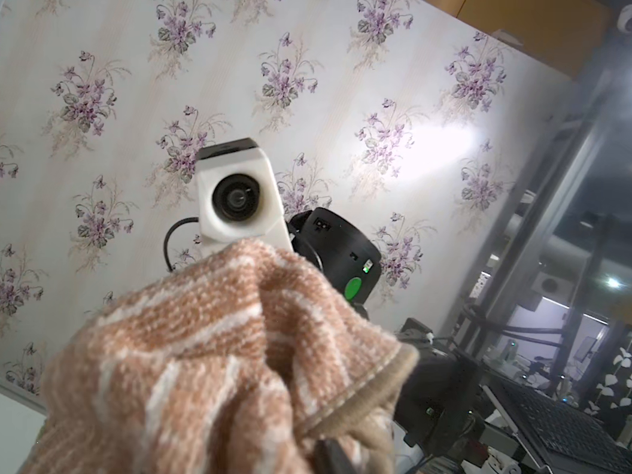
A string stretched from the point at column 257, row 98 to the point at column 290, row 15 would measure 16cm.
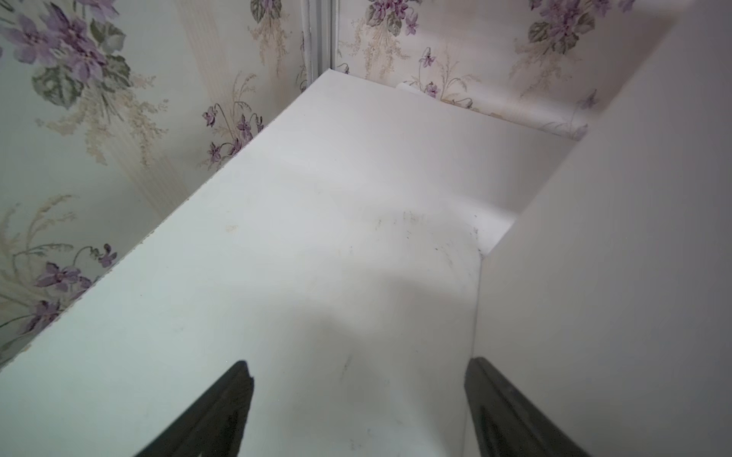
A string stretched from the point at column 334, row 308 to the point at column 359, row 139 would measure 20cm.
